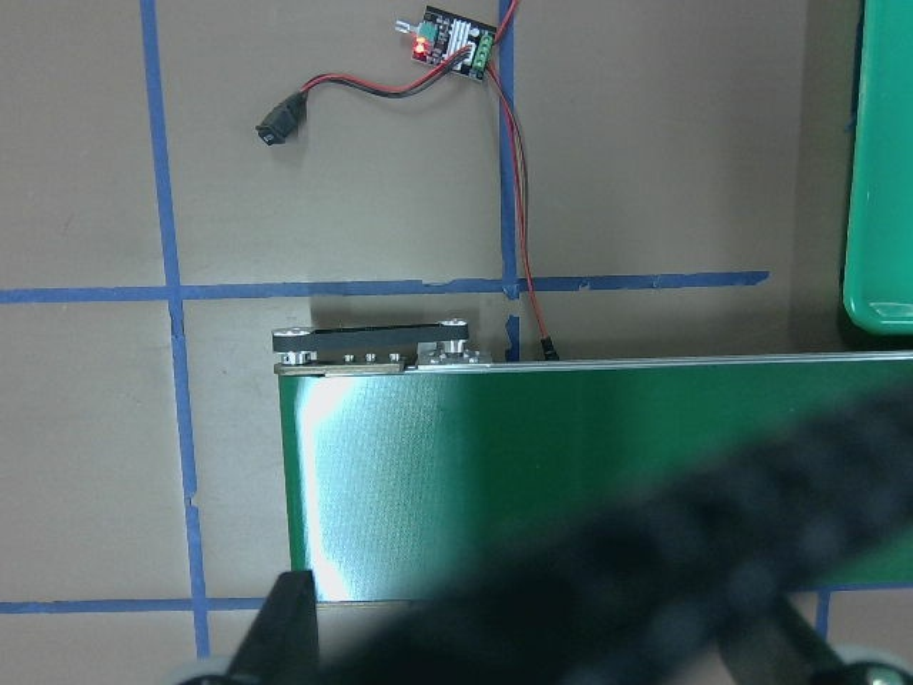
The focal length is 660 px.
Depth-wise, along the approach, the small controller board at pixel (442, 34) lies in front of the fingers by 31.0 cm.
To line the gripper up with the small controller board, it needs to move 2.6 cm to the left.
